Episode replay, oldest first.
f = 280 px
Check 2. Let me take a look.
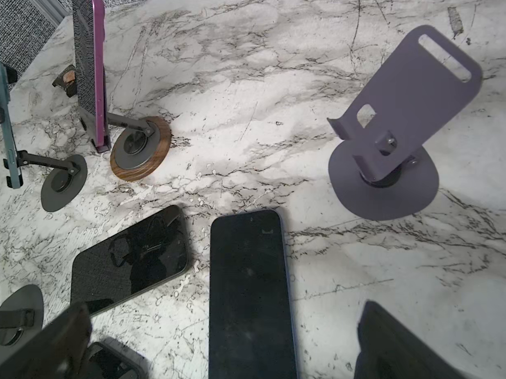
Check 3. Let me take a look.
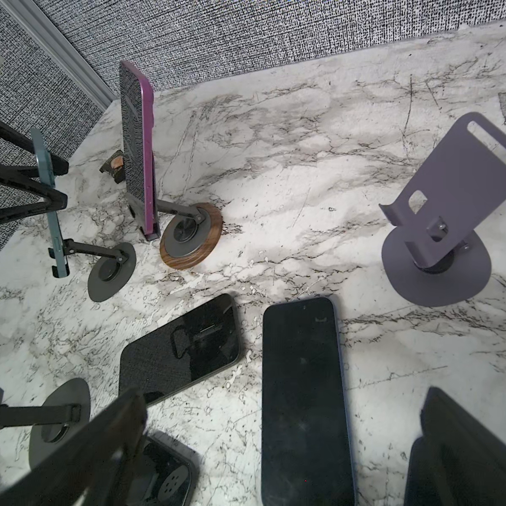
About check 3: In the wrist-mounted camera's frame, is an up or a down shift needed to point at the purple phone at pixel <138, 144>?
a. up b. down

a. up

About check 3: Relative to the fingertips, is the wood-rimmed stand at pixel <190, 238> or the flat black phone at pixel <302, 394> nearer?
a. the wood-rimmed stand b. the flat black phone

b. the flat black phone

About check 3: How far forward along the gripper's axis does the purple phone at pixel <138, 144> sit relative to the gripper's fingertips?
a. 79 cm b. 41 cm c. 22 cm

c. 22 cm

